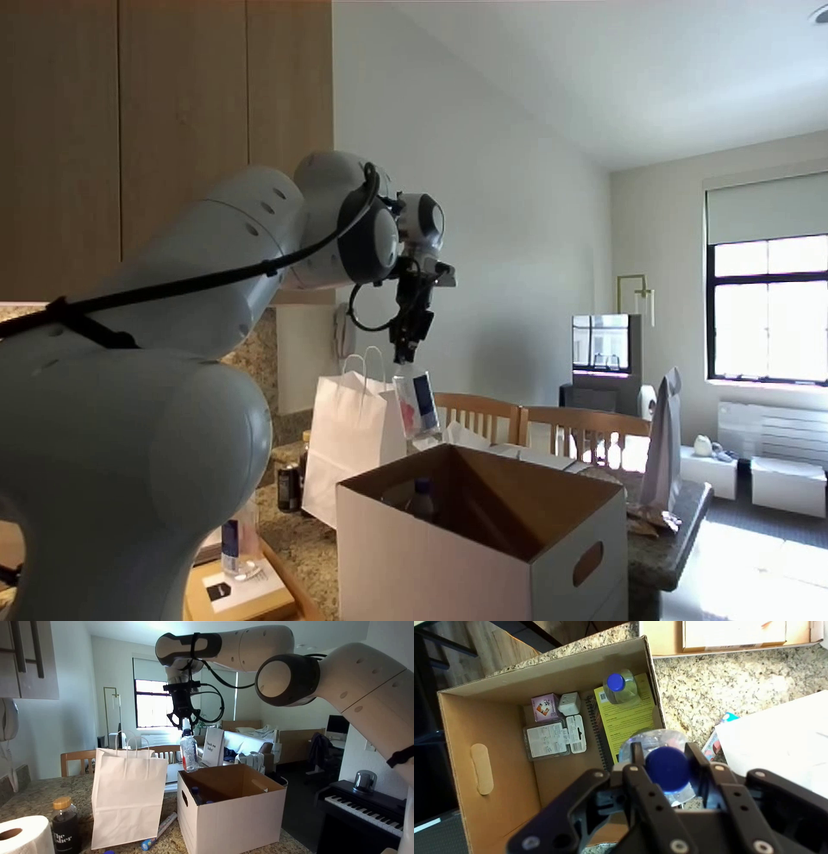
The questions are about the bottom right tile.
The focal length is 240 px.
Query: What's the actual width across the white block seen at x=570, y=704? (Unit: centimetres)
Result: roughly 5.8 centimetres
Query: Range to the spiral-bound notebook seen at x=624, y=723? (Unit: centimetres)
Result: roughly 59.1 centimetres
Query: distance from the upright bottle seen at x=627, y=693 to the spiral-bound notebook seen at x=624, y=723? (Unit: centimetres)
Result: roughly 15.5 centimetres
Query: Which is at less depth: the upright bottle seen at x=627, y=693 or the purple carton seen at x=544, y=707?
Result: the upright bottle
Query: Tell me how far it is between the purple carton seen at x=544, y=707 and the white block seen at x=570, y=704. (Unit: centimetres)
Result: roughly 6.5 centimetres
Query: Judging by the image, how wide do you think the upright bottle seen at x=627, y=693 is? (Unit: centimetres)
Result: roughly 6.3 centimetres
